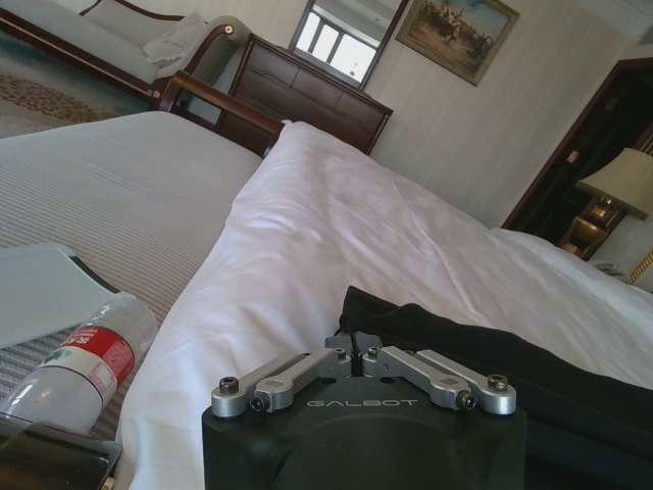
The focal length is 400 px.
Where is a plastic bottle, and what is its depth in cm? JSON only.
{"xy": [66, 392], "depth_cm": 30.3}
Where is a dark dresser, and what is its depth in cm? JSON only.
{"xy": [280, 84], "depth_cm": 291.6}
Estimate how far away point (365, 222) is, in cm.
69.1
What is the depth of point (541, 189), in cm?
362.2
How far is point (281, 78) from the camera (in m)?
2.902
